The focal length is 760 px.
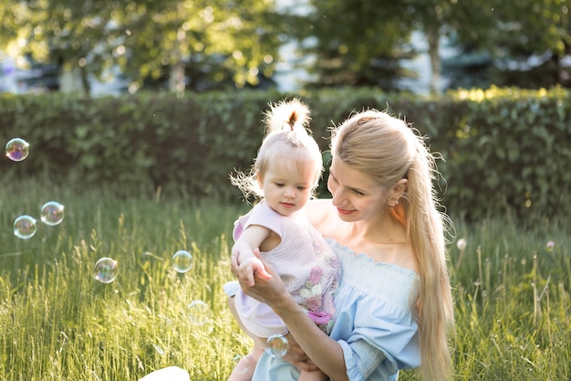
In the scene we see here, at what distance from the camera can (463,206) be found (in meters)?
6.97

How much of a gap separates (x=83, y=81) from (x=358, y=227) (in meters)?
16.5

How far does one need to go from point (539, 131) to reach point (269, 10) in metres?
9.39

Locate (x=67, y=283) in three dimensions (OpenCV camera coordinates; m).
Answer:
(-1.05, 0.45, 3.68)

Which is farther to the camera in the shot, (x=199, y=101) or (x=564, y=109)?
(x=199, y=101)

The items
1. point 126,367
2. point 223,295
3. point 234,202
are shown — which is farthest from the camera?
point 234,202

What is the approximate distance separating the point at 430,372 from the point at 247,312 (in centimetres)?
63

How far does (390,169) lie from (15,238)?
3.16m

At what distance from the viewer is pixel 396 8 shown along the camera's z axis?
14.2 metres

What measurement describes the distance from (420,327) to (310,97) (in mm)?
5293

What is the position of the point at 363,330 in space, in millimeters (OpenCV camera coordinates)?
(245, 438, 2402)

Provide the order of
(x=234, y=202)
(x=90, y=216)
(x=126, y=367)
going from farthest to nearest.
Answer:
(x=234, y=202) → (x=90, y=216) → (x=126, y=367)

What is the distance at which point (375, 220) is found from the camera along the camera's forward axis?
2635 millimetres

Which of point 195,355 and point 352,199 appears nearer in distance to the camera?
point 352,199

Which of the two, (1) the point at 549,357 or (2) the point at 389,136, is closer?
(2) the point at 389,136

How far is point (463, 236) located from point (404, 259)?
9.78ft

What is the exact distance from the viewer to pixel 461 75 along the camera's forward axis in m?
23.3

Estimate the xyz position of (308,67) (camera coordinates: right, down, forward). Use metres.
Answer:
(0.66, -3.48, 21.59)

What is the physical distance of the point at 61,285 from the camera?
3.59 m

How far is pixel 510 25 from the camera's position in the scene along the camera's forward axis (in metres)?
15.9

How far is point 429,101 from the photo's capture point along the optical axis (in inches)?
280

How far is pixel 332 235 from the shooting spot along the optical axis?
2.74m

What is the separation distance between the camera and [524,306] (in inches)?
162
